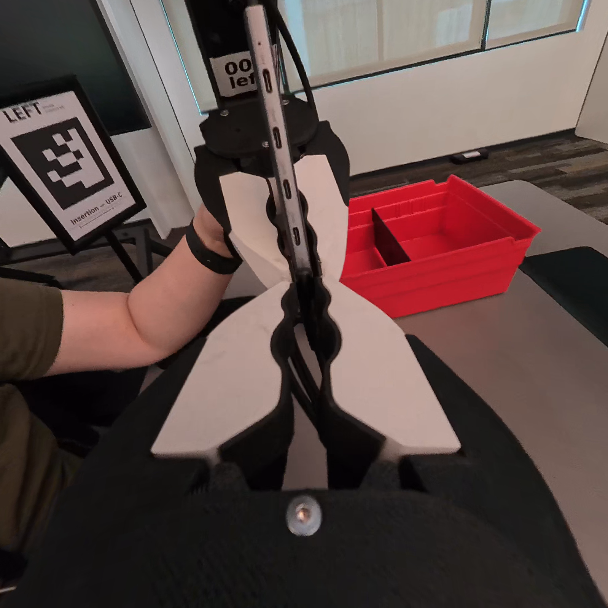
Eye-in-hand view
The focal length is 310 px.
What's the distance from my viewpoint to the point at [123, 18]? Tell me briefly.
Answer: The point at [123, 18] has a depth from the camera of 1891 millimeters.
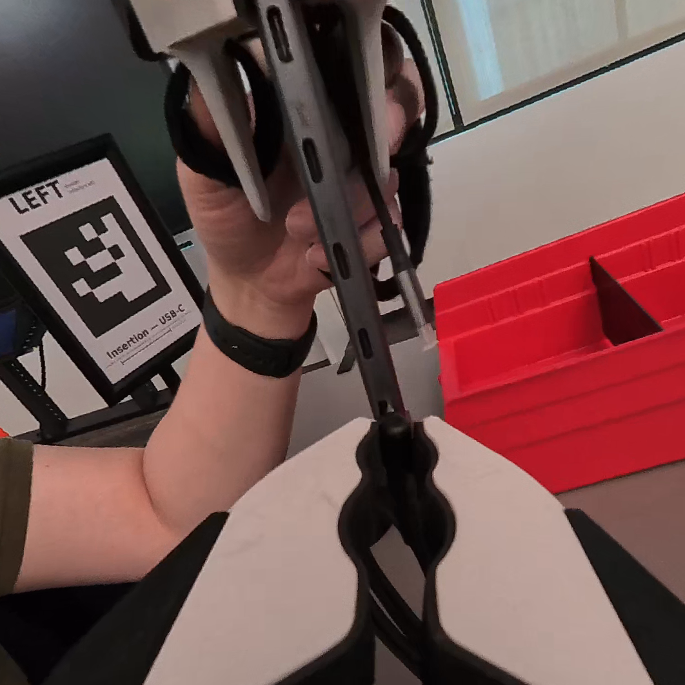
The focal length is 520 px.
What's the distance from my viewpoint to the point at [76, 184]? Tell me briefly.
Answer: The point at [76, 184] has a depth from the camera of 835 millimeters.
